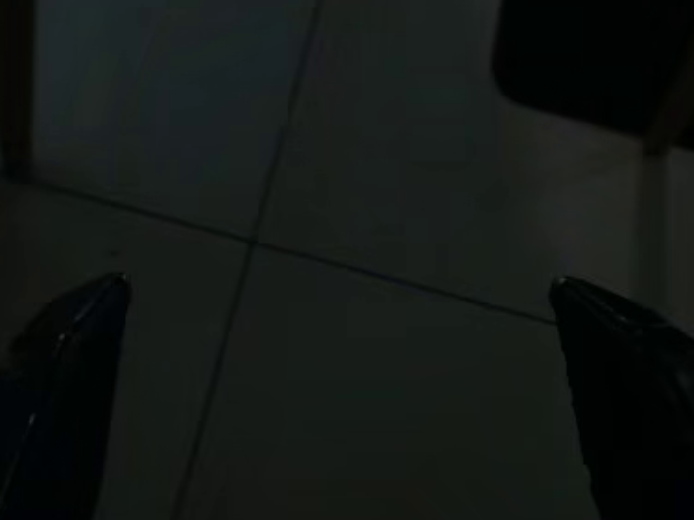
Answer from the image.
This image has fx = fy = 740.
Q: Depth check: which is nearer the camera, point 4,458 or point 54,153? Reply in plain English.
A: It's point 4,458.
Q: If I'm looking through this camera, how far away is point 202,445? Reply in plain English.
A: 66.7 cm from the camera.
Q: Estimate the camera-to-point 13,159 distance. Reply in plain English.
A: The camera is 68.4 cm from point 13,159.
